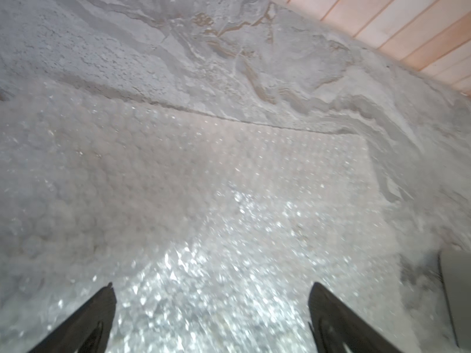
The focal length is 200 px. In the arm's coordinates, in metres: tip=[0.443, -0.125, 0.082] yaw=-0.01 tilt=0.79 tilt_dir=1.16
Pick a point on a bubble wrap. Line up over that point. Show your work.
Bubble wrap: at (209, 212)
Where the gripper would land: (180, 268)
Offset right in the image ≈ 0.024 m
Offset up in the image ≈ 0.042 m
Image right, in the arm's axes = (cos(yaw), sin(yaw)) = (cos(-0.01), sin(-0.01)) = (1.000, -0.010)
Image up, in the arm's axes = (-sin(yaw), cos(yaw)) = (0.010, 1.000)
Move = offset right · image right + offset up · image up = 0.024 · (1.000, -0.010) + 0.042 · (0.010, 1.000) = (0.024, 0.042) m
New position = tip + move = (0.443, -0.125) + (0.024, 0.042) = (0.467, -0.083) m
Distance to move = √(0.024² + 0.042²) = 0.048 m
Lined up to begin with (within 0.02 m)? 0.048 ≥ 0.02, so no
